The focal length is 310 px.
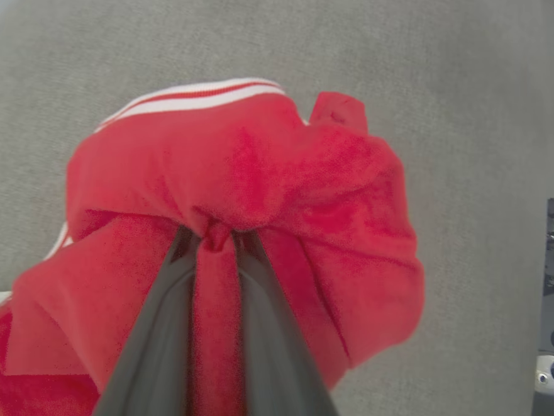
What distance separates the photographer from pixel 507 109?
0.868 feet

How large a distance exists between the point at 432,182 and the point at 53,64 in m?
0.31

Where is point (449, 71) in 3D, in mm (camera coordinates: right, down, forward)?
(138, -110, 261)

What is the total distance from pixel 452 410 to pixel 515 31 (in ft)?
1.01

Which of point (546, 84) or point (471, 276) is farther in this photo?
point (546, 84)

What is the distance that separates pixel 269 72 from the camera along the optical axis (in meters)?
0.23

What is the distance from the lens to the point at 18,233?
7.08 inches

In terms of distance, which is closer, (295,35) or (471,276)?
(471,276)

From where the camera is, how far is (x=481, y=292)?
22.0 cm

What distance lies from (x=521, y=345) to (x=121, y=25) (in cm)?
37.5

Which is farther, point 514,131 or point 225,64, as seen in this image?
point 514,131

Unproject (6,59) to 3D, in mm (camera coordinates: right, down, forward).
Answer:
(-232, -129, 222)

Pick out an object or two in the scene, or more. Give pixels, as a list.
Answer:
- garment (245, 158)

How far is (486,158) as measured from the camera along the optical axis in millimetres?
247

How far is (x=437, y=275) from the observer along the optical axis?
0.21 m

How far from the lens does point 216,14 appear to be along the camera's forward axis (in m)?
0.24

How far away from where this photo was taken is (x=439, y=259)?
0.22 m

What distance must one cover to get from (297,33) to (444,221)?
0.18m
